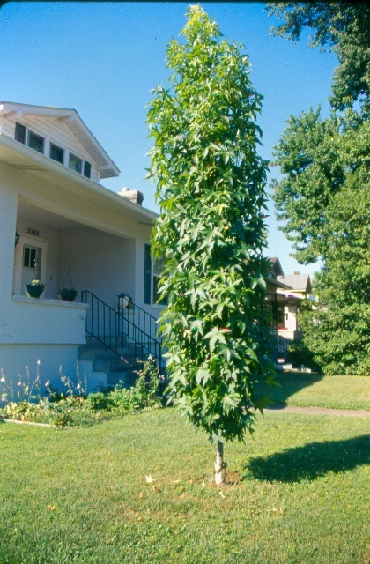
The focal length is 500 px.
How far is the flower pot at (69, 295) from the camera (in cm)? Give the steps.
Opposite edges: (59, 294), (77, 294)
Real size ≈ 38.6 cm
Size in pixels = 77 - 59 = 18 px
Depth = focal length · real size / size in pixels = 500 · 38.6 / 18 = 1072.2 cm
